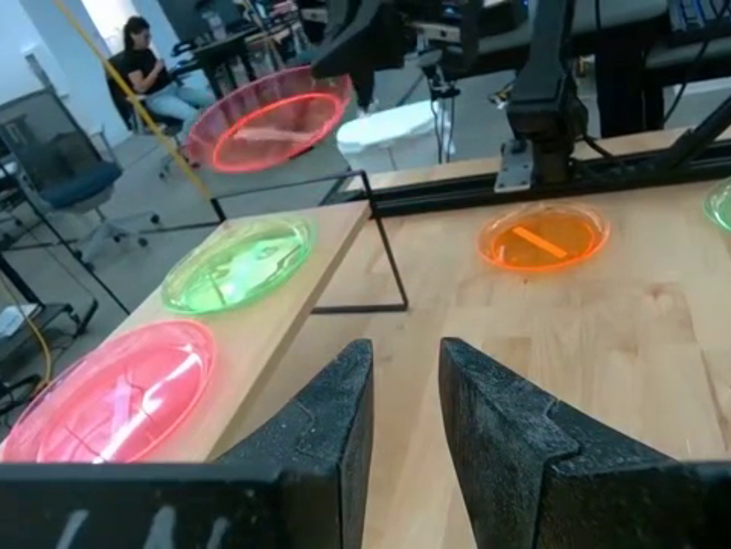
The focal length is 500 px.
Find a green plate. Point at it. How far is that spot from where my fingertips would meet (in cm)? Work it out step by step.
Where the fingertips would meet: pixel (409, 366), depth ≈ 11.0 cm
Green plate: pixel (253, 253), depth ≈ 49.0 cm
Forward = object depth - fingertip depth = 49.0 - 11.0 = 38.0 cm
Right of the fingertips ≈ -11.9 cm
Down from the fingertips ≈ -4.5 cm
Straight-line distance = √(forward² + right² + down²) = √(38.0² + (-11.9)² + (-4.5)²) = 40.1 cm
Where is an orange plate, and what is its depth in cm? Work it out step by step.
Pixel: (547, 237)
Edge pixels: (478, 237), (606, 237)
Span in the image = 606 - 478 = 128 px
Actual span ≈ 15.5 cm
Depth = focal length · actual span / span in the image = 500 · 15.5 / 128 = 60.5 cm
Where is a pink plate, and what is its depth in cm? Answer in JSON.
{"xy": [121, 401], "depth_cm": 35.5}
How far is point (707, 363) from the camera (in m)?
0.405
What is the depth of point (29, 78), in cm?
444.1
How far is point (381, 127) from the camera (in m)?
2.029
